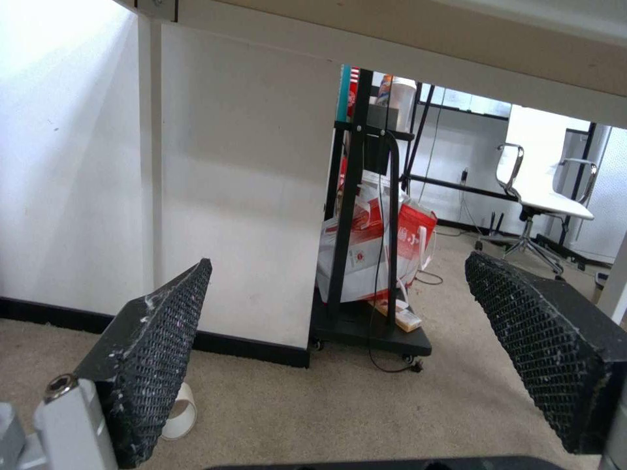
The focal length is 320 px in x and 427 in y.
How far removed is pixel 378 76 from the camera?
40.38 inches

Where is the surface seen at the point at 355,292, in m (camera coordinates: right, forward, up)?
(0.145, 1.059, -0.133)

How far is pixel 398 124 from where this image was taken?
1.020 meters

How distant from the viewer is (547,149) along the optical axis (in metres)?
2.328

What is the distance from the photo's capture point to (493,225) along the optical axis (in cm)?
281.3

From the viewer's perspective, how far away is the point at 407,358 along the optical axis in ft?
3.537

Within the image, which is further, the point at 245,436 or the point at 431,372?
the point at 431,372

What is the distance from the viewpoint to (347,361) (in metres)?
1.025

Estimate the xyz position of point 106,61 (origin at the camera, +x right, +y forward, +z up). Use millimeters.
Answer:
(-494, 751, 321)

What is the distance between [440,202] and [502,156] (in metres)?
0.644

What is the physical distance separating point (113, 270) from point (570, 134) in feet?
10.438

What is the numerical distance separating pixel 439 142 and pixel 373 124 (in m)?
2.047

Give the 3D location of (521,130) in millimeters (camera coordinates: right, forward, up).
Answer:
(1542, 2306, 606)

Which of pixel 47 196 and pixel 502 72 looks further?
pixel 47 196

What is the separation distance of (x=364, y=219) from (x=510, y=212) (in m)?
2.285

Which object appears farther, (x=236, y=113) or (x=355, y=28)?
(x=236, y=113)

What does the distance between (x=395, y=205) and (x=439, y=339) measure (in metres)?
0.516

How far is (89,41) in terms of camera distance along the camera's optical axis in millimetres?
729

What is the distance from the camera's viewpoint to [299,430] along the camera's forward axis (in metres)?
0.776

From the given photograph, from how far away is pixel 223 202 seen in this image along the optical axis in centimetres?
83.5

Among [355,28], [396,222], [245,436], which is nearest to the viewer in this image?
[355,28]

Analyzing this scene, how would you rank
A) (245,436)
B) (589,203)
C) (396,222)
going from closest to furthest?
(245,436)
(396,222)
(589,203)

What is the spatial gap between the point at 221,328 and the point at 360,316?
44.9cm
